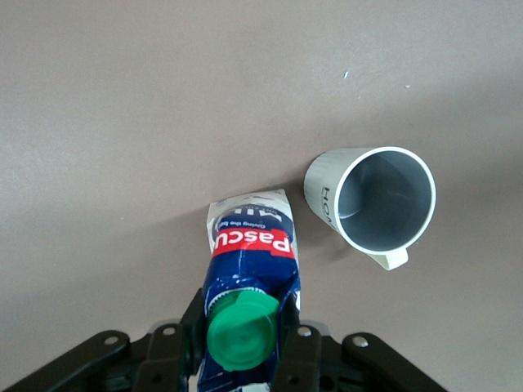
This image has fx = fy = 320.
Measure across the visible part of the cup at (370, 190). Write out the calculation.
True size ≈ 11.4 cm
Edges: (319, 155), (425, 229)
Size in pixels = √((425 − 319)² + (229 − 155)²) = 129 px
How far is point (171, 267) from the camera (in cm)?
32.1
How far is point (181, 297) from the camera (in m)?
0.328
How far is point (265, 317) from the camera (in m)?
0.127
